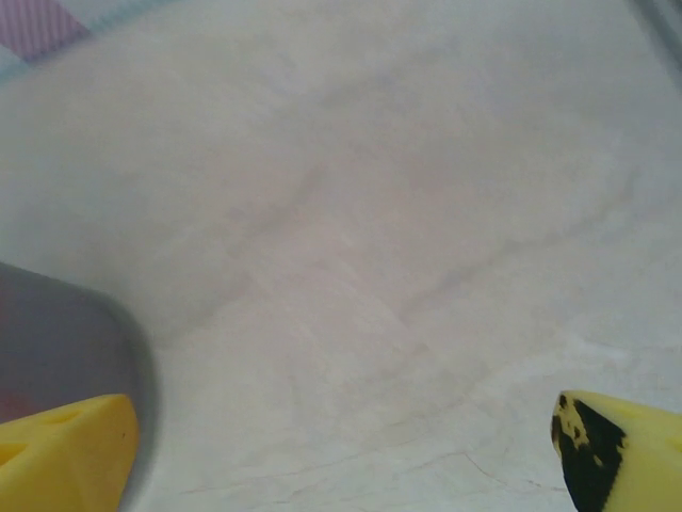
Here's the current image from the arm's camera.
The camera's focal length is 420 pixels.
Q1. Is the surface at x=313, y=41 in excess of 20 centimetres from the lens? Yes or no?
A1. yes

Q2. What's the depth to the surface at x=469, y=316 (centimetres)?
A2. 26.0 centimetres

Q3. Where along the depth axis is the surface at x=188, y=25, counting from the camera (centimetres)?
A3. 40.0 centimetres

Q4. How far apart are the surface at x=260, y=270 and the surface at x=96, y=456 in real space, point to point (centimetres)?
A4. 23.2 centimetres

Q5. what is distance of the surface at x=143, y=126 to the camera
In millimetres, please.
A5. 381 millimetres

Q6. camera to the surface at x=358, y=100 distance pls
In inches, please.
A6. 12.7 inches

